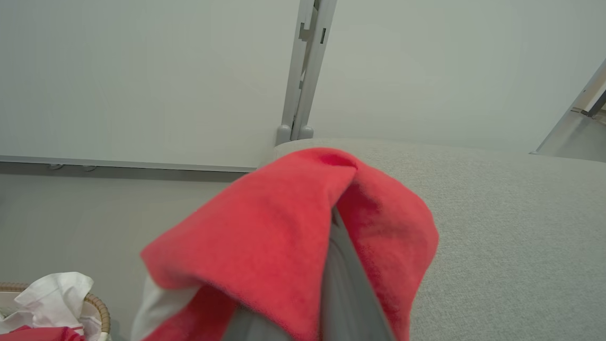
Operator: depth from camera for the surface at column 174, row 189
I need it in centimetres. Round it.
Robot: The camera is separated from the surface at column 174, row 189 by 82 centimetres.
Operator: 30 centimetres: is the surface at column 226, row 121 farther than that from the camera? Write 1 for yes and 0 for no.
Robot: 1
Operator: Find the depth of the surface at column 463, row 186. I need it in centimetres. Round it.
Robot: In this image, the depth of the surface at column 463, row 186 is roughly 41 centimetres.
Operator: what is distance of the surface at column 208, row 136 to the camera
I need it in centimetres. Round it.
Robot: The surface at column 208, row 136 is at a depth of 75 centimetres.
